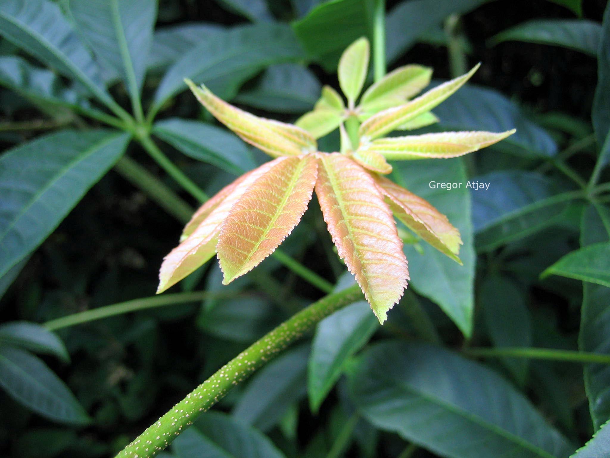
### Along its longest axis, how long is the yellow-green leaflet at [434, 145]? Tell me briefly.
About 4.8 cm.

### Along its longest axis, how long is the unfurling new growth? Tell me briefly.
About 11.2 cm.

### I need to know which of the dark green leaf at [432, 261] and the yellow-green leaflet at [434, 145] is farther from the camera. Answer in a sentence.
It's the dark green leaf.

